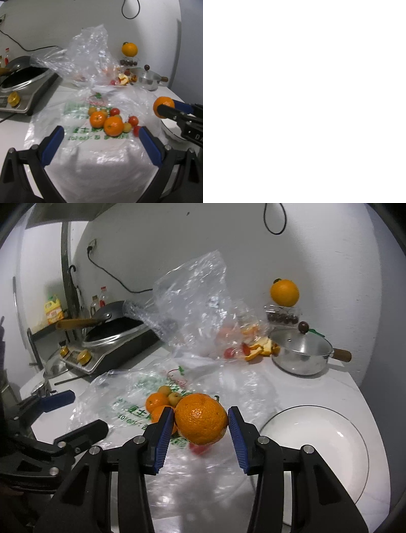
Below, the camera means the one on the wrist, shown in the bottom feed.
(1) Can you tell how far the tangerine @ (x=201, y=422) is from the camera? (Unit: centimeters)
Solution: Looks like 10.3 cm.
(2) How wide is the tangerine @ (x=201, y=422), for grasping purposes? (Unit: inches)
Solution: Best guess: 1.5 in.
